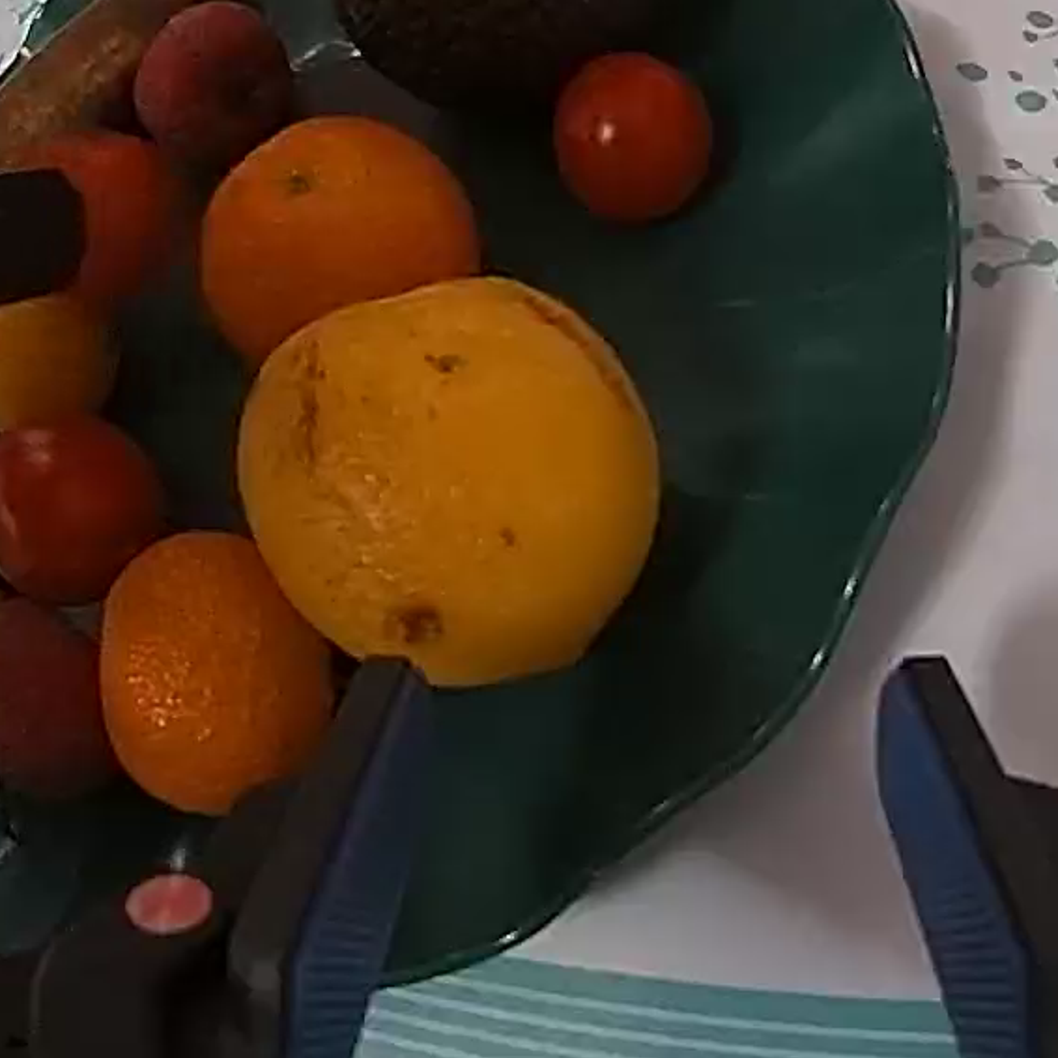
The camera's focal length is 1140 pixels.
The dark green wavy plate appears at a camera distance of 17.2 cm.
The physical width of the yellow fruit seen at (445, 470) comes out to 5.1 cm.
